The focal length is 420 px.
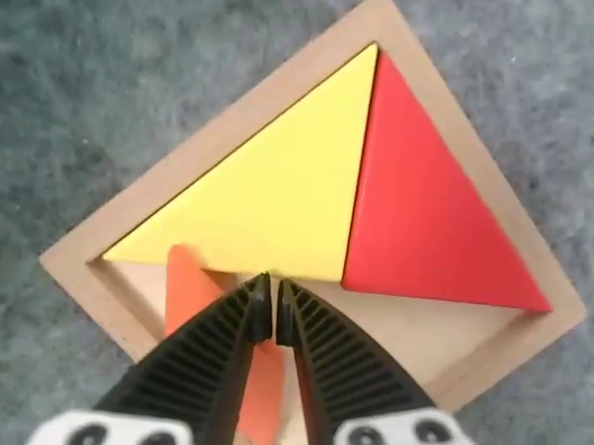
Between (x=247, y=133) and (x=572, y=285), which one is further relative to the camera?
(x=572, y=285)

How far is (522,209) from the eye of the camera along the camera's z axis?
13.3 cm

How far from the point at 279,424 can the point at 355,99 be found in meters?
0.109

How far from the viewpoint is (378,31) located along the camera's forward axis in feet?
0.390

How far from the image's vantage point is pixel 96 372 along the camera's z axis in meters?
0.137

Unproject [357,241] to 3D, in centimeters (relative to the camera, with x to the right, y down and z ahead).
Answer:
(2.0, 0.7, 12.7)

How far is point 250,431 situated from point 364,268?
6.4cm

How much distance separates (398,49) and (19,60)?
0.351 feet

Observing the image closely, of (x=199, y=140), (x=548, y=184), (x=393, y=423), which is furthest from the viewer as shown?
(x=548, y=184)

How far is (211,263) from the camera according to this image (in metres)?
0.124

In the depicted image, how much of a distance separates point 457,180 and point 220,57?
0.079 metres

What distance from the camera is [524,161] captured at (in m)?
0.139

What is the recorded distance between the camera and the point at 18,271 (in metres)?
0.129

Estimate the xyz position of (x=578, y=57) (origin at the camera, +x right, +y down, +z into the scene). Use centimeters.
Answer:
(9.2, -5.2, 13.5)

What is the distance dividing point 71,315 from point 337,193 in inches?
3.58

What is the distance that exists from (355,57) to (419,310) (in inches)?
3.31

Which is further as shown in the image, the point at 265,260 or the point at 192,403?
the point at 265,260

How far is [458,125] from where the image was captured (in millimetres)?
126

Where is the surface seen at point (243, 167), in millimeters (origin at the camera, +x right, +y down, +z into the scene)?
(-14, -14, 120)

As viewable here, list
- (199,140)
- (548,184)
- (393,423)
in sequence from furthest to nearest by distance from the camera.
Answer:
(548,184) > (199,140) > (393,423)

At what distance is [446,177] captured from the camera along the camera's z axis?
127mm

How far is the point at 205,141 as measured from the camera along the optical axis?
0.391 feet

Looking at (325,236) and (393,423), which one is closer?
(393,423)
